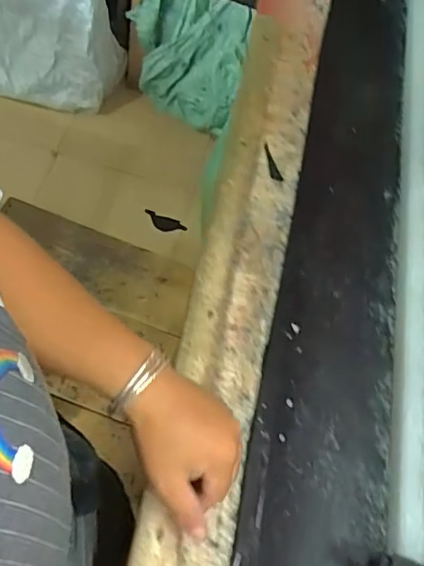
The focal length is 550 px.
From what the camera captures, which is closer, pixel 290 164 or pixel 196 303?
pixel 196 303

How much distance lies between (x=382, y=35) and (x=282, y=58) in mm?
235

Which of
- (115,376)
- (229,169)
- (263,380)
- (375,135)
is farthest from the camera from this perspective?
(375,135)

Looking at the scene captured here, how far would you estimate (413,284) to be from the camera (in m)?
0.643

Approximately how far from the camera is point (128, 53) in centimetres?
170.8

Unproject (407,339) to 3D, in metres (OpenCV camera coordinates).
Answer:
(0.212, 0.062, 0.594)

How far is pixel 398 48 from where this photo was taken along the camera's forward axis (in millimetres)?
870

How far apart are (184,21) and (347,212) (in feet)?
3.468

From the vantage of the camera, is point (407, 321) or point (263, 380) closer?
point (263, 380)

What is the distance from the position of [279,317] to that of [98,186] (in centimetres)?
131.5

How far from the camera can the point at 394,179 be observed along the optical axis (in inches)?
28.24

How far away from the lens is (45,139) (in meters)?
1.744

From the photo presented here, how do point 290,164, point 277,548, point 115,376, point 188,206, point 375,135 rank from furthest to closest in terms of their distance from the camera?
point 188,206
point 375,135
point 290,164
point 277,548
point 115,376

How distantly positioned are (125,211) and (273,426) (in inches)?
53.36

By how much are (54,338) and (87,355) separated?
1.06 inches

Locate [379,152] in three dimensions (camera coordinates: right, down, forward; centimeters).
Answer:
(22.4, -17.4, 73.5)

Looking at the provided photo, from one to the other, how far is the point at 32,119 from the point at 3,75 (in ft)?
0.544

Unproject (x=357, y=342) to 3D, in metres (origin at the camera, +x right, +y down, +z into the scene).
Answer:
(0.158, 0.065, 0.595)

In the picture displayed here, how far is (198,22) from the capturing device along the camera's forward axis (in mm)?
1490

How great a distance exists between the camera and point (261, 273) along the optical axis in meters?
0.601

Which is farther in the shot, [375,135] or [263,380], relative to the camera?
[375,135]

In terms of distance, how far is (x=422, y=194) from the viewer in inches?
28.17

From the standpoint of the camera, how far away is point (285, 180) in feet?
2.181
